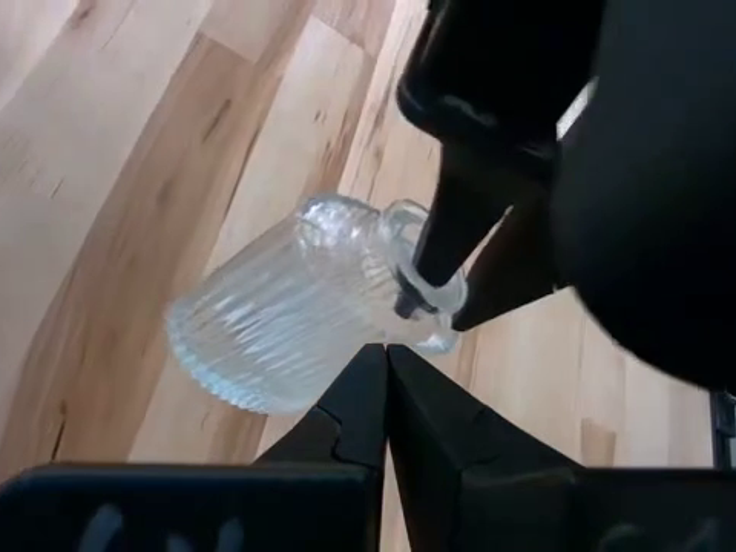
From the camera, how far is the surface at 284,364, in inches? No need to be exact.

5 in

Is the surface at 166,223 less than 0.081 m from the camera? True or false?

false

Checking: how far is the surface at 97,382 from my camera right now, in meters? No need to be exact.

0.17 m

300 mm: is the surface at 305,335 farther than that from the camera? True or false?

false

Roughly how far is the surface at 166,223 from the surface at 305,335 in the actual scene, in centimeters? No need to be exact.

9 cm

